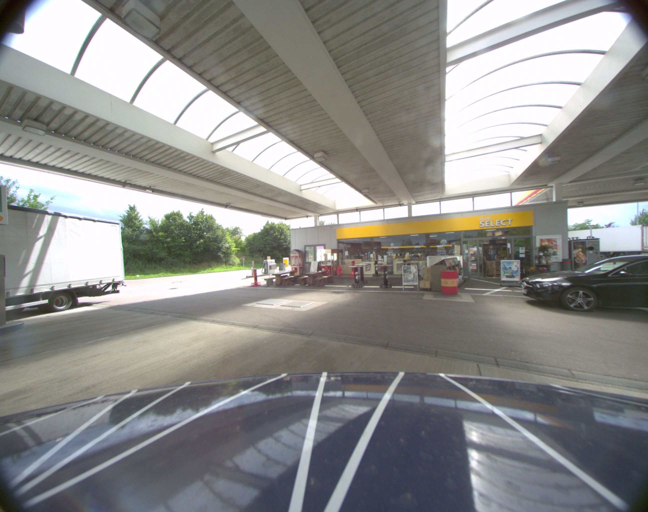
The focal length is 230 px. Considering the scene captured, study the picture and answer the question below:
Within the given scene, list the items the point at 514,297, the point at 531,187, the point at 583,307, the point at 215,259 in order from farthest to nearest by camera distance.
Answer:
1. the point at 215,259
2. the point at 531,187
3. the point at 514,297
4. the point at 583,307

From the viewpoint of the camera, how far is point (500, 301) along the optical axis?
8085 millimetres

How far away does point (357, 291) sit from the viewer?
36.8ft

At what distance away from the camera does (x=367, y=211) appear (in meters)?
16.7

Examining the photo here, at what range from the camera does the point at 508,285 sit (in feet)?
36.6

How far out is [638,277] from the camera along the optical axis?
251 inches

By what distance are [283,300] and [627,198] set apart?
24.6m

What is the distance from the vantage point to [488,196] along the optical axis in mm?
13228

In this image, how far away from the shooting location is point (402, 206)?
15.5m

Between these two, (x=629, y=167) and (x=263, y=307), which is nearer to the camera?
(x=263, y=307)

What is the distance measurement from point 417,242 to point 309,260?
11.2 metres

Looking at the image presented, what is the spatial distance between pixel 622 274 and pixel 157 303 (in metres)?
15.6

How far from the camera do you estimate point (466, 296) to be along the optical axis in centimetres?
892

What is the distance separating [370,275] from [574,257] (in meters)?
10.6

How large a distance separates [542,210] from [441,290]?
806 centimetres

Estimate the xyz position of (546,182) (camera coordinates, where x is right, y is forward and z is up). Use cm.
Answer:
(1090, 1123, 374)

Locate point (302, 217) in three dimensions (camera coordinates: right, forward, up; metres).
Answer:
(-1.91, 19.17, 3.45)

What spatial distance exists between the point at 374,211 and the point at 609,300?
12145 mm

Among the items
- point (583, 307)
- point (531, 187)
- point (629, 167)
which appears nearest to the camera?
point (583, 307)

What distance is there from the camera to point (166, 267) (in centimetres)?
2715

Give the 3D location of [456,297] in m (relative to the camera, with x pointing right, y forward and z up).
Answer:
(4.93, 8.56, -1.46)

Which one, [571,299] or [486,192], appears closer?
[571,299]

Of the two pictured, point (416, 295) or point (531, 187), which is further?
point (531, 187)
